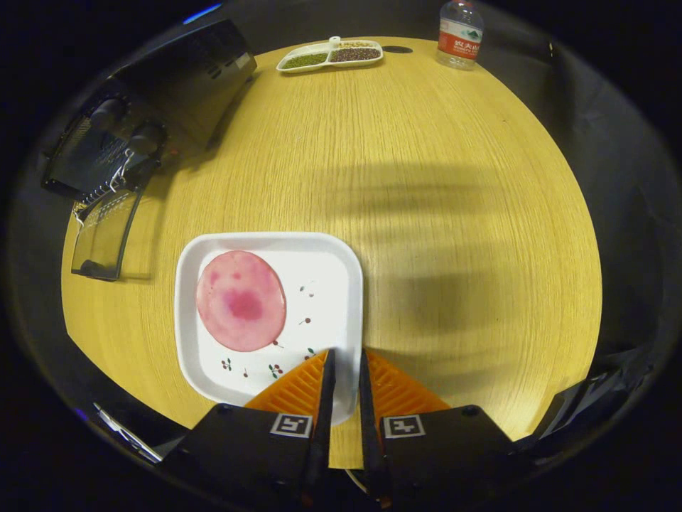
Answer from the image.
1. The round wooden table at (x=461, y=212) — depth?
15.3 cm.
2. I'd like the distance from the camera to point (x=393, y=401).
8.3 cm.
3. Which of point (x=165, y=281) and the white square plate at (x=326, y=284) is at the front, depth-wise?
The white square plate at (x=326, y=284).
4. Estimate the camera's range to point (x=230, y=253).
17.5 cm.
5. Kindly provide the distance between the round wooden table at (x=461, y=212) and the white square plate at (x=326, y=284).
11.5 cm.
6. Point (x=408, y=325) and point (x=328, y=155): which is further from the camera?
Point (x=328, y=155).
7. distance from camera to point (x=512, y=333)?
12.6 cm.
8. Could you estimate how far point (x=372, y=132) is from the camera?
18.4 cm.
